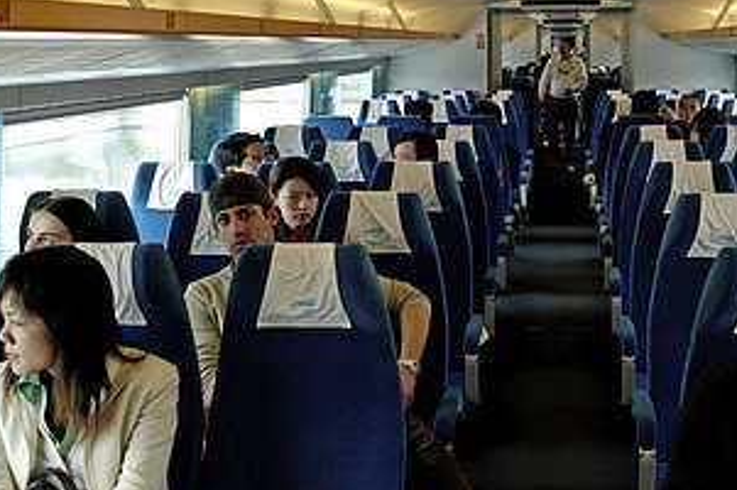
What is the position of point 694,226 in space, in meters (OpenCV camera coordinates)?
(1.35, -0.08, 4.21)

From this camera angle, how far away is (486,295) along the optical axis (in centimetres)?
627

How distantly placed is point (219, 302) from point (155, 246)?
1.98 feet

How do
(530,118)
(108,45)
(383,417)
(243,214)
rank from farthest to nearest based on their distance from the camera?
(530,118) > (108,45) > (243,214) > (383,417)

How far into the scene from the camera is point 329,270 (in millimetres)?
3068

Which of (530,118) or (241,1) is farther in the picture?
(530,118)

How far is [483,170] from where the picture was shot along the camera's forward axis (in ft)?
27.5

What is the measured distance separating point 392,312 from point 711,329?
4.38ft

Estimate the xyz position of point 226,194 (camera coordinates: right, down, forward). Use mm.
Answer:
(-544, -197, 4158)

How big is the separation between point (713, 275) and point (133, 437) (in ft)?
5.67

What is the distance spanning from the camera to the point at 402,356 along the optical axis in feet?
12.4

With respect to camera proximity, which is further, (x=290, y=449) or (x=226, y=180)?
(x=226, y=180)

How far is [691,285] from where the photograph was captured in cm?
425

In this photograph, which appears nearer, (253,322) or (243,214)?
(253,322)

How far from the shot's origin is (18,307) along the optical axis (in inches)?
110

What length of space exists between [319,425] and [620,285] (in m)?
3.39

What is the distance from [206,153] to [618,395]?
598 cm

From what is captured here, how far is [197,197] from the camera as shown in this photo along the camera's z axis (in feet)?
17.6

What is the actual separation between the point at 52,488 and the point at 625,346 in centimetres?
292

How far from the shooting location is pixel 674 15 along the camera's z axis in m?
20.6

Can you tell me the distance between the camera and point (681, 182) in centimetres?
575

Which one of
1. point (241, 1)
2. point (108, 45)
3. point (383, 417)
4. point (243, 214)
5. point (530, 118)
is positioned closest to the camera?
point (383, 417)

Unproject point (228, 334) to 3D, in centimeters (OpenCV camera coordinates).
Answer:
(-40, 26, 310)
